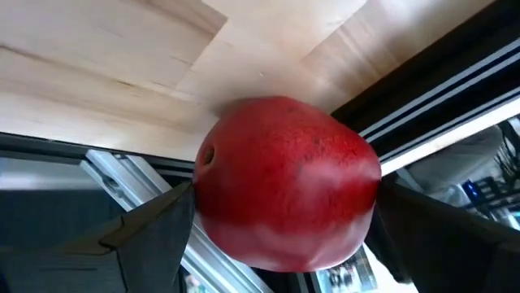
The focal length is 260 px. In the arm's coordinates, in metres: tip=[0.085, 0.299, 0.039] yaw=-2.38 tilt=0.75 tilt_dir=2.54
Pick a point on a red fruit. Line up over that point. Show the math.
Red fruit: pixel (286, 181)
Spot straight below the gripper: (290, 191)
Gap right in the image ≈ -0.003 m
Gap up in the image ≈ 0.017 m
Image right, in the arm's axes = (cos(yaw), sin(yaw)) = (cos(-2.38), sin(-2.38)) = (-0.724, -0.690)
Image up, in the arm's axes = (-sin(yaw), cos(yaw)) = (0.690, -0.724)
Move = gap right * image right + gap up * image up = -0.003 * (-0.724, -0.690) + 0.017 * (0.690, -0.724) = (0.014, -0.010) m
Target = tip + move = (0.085, 0.299) + (0.014, -0.010) = (0.099, 0.289) m
Distance to move = sqrt(0.014^2 + (-0.010)^2) = 0.017 m
Lined up to begin with (within 0.02 m)? 0.017 < 0.02, so yes
